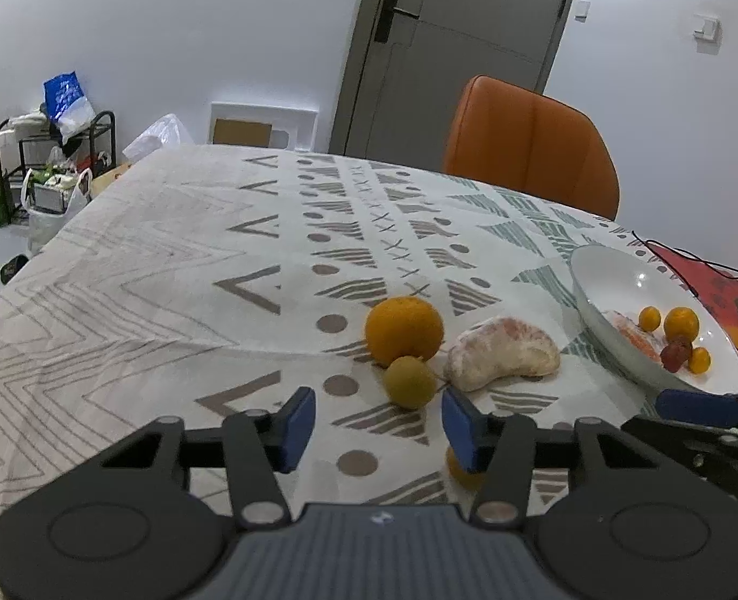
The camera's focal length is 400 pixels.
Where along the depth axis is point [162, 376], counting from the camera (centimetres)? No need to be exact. About 18 centimetres
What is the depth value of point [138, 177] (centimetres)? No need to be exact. About 35 centimetres
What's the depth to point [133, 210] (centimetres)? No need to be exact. About 30 centimetres
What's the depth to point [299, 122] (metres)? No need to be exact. About 1.53 metres
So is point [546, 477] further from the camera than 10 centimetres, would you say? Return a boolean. True
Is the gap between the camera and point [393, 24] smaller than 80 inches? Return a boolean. True
